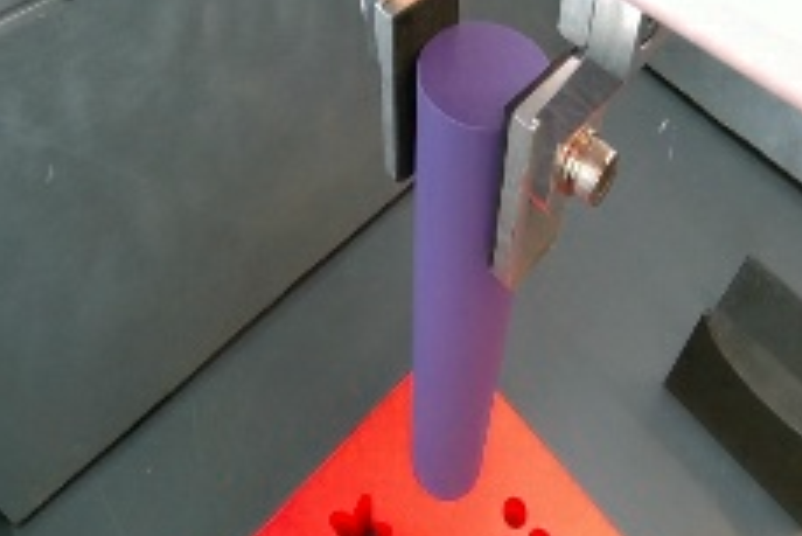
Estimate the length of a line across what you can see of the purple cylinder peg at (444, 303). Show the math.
True span ≈ 15.9 cm
Edge pixels: (417, 477), (490, 21)
Apparent span = √((490 - 417)² + (477 - 21)²) = 462 px
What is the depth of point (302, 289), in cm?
45.8
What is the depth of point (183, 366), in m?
0.413
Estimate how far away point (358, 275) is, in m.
0.465
